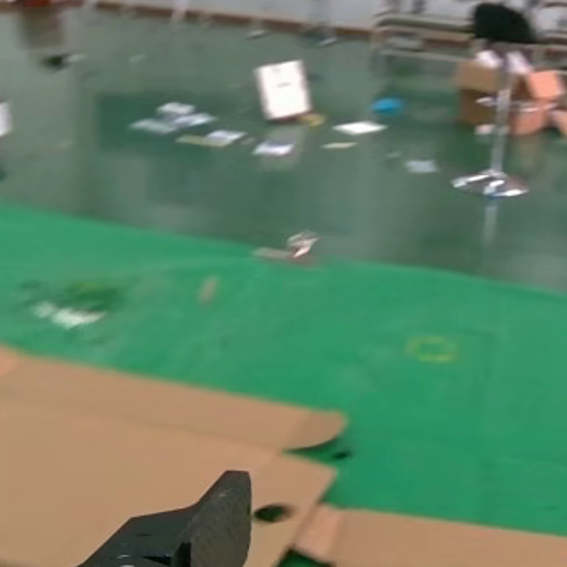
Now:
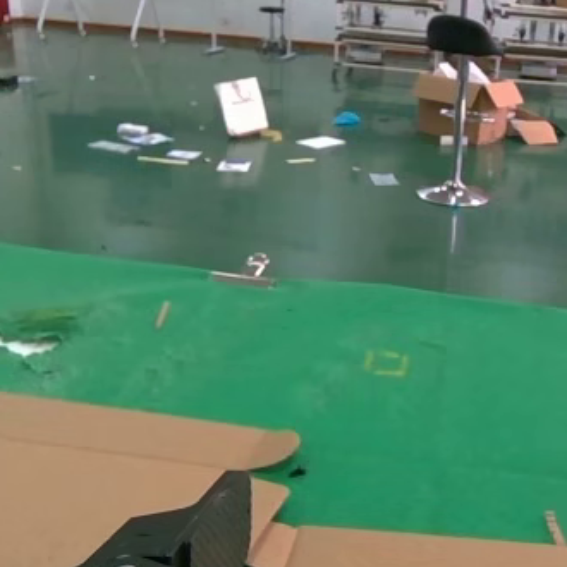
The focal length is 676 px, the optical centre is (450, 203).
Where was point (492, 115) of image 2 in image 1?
[531, 106]
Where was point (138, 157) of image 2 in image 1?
[179, 137]
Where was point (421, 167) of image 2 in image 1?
[459, 155]
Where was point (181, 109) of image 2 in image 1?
[222, 91]
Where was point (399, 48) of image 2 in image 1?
[438, 36]
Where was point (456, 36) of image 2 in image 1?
[499, 25]
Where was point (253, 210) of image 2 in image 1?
[291, 193]
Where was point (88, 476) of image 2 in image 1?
[135, 447]
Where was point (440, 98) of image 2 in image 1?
[481, 87]
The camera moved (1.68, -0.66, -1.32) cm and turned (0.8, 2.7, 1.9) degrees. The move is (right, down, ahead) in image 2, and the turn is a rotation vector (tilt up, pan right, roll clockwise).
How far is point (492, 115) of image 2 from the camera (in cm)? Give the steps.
Same point in image 1: (531, 106)
Lens distortion: small
Corrected for the turn = (531, 106) rotated by (-0.8, -2.7, -1.9) degrees = (496, 114)
Disparity in x = 496 - 492 = 4 px, too small to triangulate
Estimated depth: about 368.2 cm
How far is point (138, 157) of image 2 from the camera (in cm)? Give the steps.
Same point in image 1: (179, 137)
Lens distortion: small
Corrected for the turn = (179, 137) rotated by (-0.8, -2.7, -1.9) degrees = (140, 155)
Disparity in x = 140 - 138 = 2 px, too small to triangulate
Estimated depth: about 308.2 cm
